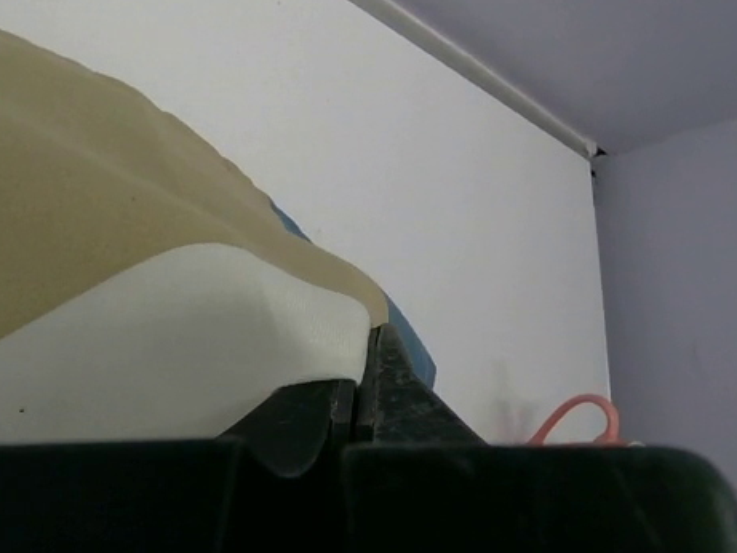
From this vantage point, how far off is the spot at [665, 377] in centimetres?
Roughly 67.7 centimeters.

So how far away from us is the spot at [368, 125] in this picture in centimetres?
44.6 centimeters.

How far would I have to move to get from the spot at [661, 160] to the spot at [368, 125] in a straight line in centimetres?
Just about 45.1 centimeters.

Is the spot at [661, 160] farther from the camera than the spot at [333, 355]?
yep

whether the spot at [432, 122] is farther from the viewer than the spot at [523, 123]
nope

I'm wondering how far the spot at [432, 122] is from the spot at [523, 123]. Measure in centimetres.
approx 15.5 centimeters

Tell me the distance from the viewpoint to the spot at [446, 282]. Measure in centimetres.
About 47.8 centimeters from the camera.

